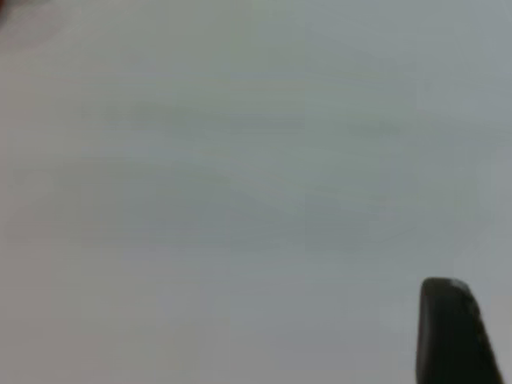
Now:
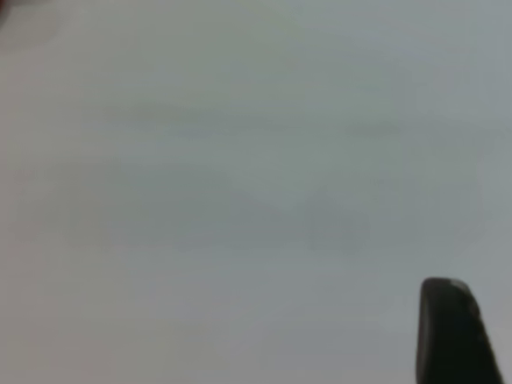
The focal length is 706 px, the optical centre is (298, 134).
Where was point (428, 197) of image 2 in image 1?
[428, 196]
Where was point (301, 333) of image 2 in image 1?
[302, 332]
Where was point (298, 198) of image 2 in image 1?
[298, 198]
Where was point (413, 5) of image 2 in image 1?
[413, 5]
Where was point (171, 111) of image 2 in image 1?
[171, 110]
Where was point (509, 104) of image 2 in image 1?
[508, 103]
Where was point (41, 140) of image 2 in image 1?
[41, 140]
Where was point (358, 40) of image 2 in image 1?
[358, 40]
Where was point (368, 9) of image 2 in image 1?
[368, 9]
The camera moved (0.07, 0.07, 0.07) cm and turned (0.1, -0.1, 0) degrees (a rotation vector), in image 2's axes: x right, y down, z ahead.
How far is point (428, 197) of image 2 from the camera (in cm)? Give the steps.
In image 1: (428, 196)
Lens distortion: small
Without the rotation = (428, 196) rotated by (-0.1, 0.1, 0) degrees = (429, 197)
Shift in x = 429 − 428 = 1 px, too small to triangulate
Depth by eye ≈ 50.6 cm
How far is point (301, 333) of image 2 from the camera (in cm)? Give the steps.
In image 1: (302, 332)
Lens distortion: small
Without the rotation = (302, 332) rotated by (-0.1, 0.1, 0) degrees = (303, 333)
Shift in x = 303 − 301 = 2 px, too small to triangulate
Depth by eye ≈ 45.6 cm
